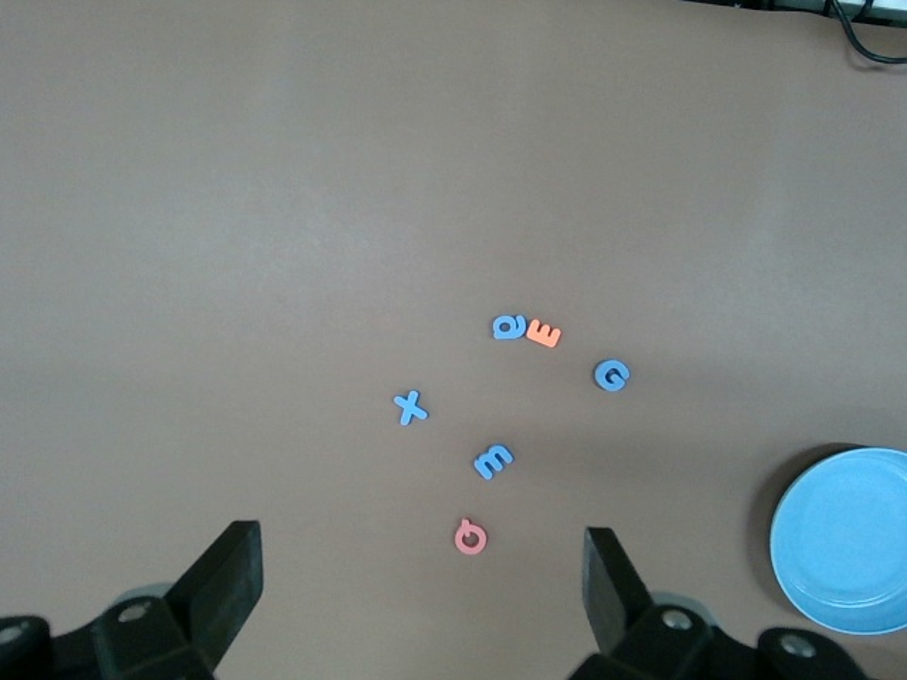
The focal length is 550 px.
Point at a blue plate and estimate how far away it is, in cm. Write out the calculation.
Location: (839, 527)
Edge pixels: (838, 455), (838, 629)
Size in the image = 629 − 455 = 174 px
Physical size ≈ 18.2 cm
Distance from the camera = focal length × physical size ÷ size in the image = 550 × 18.2 ÷ 174 = 57.5 cm
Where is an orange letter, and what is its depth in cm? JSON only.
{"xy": [546, 336], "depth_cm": 56.5}
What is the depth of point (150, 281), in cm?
57.4
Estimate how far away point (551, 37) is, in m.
0.55
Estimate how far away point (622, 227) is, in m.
0.56
